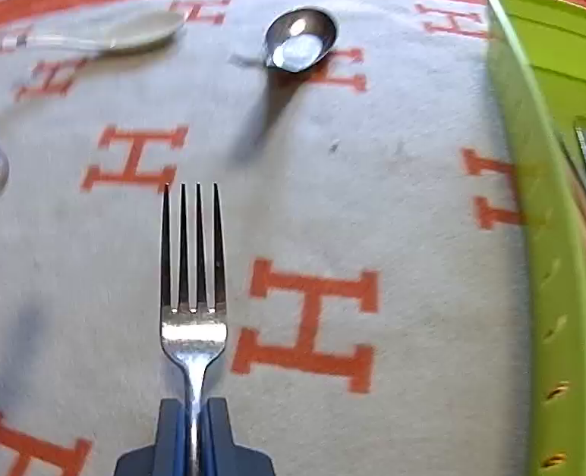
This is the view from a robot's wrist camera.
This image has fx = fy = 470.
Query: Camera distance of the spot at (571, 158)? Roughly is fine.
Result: approx. 192 mm
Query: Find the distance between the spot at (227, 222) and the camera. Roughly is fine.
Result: approx. 182 mm
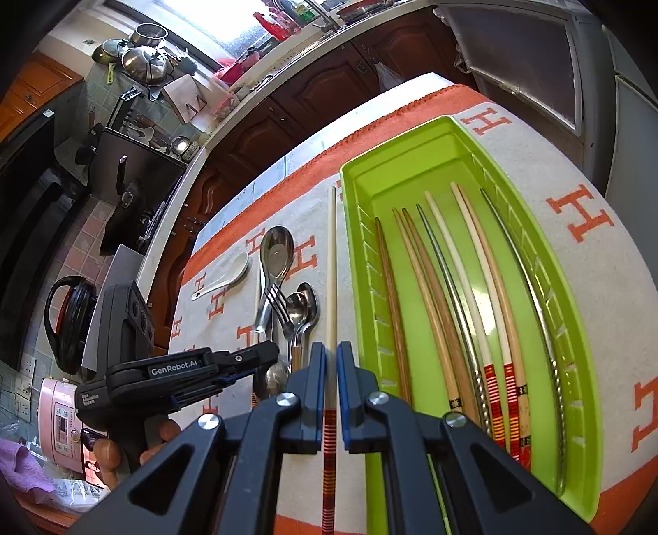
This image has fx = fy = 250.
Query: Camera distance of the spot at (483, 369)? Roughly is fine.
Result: approx. 124 mm
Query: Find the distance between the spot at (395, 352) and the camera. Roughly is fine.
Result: approx. 160 mm
